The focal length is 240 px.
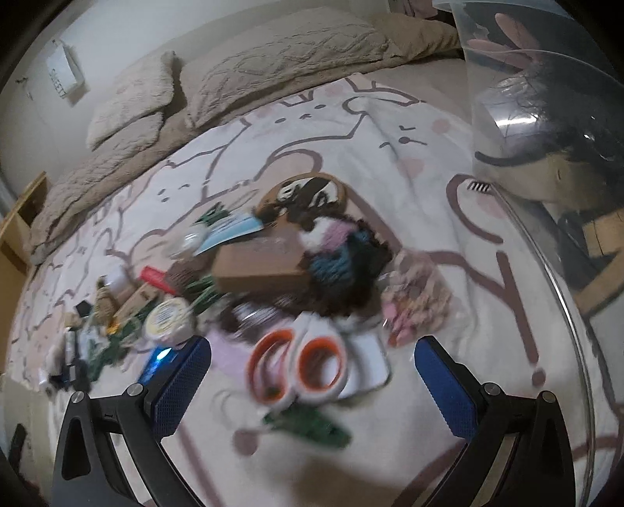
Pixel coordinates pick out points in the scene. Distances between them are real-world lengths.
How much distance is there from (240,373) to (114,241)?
1.295 feet

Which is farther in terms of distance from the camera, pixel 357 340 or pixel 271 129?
pixel 271 129

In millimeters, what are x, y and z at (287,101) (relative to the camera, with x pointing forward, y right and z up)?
(462, -63, 389)

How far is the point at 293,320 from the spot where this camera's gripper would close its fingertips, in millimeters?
41

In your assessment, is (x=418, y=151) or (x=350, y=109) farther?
(x=350, y=109)

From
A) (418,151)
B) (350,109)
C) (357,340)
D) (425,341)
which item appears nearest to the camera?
(425,341)

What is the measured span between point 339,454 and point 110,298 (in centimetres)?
28.7

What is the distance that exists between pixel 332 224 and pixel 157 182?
1.537 ft

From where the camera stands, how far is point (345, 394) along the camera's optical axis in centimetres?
12.5

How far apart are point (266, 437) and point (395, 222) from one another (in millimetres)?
188

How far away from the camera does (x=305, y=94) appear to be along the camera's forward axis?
0.46 meters

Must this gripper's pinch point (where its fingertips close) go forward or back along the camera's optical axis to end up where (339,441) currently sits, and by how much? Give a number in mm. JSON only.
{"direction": "back", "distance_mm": 20}

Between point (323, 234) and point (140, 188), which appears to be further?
point (140, 188)

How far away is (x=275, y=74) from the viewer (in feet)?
1.63

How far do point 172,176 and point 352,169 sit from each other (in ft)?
1.22

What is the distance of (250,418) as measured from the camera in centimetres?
13.3

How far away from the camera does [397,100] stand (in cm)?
33.0

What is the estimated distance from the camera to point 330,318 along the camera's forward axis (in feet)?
0.49

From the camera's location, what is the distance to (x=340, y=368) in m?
0.12

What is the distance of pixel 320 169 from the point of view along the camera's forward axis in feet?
0.88

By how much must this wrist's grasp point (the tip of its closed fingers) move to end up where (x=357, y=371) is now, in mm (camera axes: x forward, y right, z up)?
(3, 24, -24)

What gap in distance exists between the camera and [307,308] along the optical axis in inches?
6.48

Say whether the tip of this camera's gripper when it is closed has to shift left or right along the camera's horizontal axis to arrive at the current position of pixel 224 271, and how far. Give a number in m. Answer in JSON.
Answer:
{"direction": "left", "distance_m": 0.061}

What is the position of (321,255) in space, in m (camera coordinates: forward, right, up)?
(0.125, 0.004, 0.007)

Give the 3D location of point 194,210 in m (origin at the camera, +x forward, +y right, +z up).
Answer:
(0.302, -0.168, 0.082)

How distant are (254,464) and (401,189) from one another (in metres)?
0.25

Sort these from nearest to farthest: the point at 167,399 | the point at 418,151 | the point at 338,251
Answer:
the point at 167,399 < the point at 338,251 < the point at 418,151
